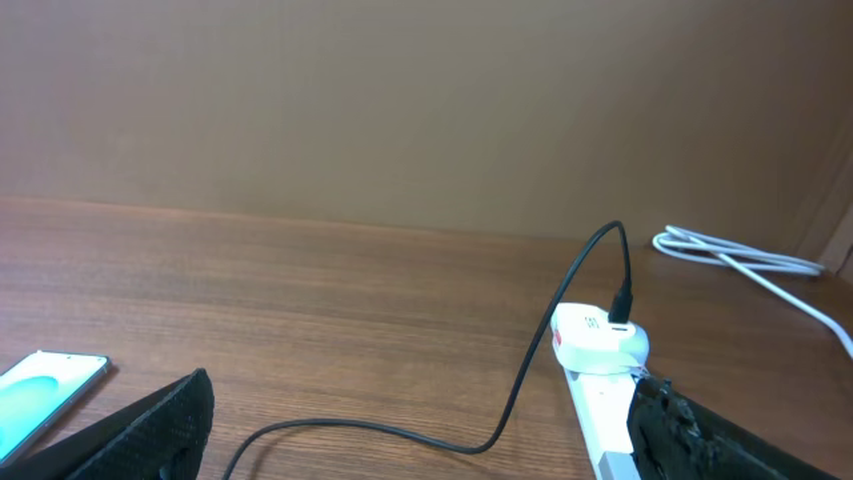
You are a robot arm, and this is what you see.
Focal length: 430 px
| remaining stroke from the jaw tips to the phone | 18.0 centimetres |
